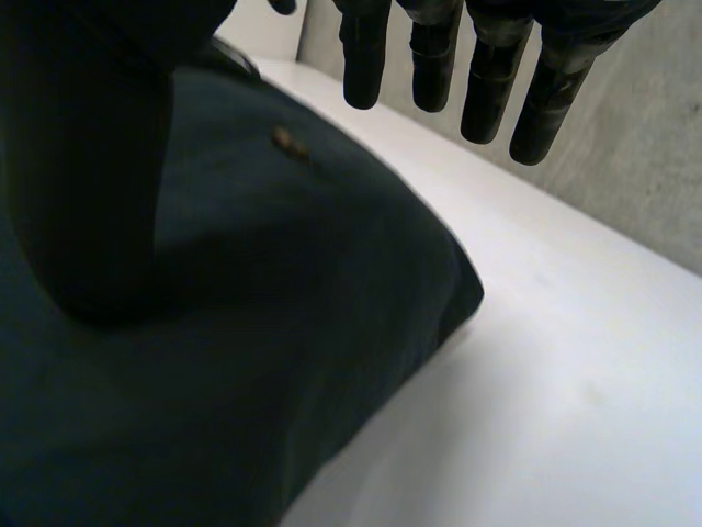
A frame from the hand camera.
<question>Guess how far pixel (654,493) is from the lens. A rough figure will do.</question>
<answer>20cm.</answer>
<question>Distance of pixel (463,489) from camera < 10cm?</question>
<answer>No.</answer>
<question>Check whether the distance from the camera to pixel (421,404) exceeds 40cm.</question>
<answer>No.</answer>
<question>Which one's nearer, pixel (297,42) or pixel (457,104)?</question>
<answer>Pixel (457,104).</answer>
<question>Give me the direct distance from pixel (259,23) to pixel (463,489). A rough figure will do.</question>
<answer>83cm.</answer>
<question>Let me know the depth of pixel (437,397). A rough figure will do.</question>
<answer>21cm.</answer>
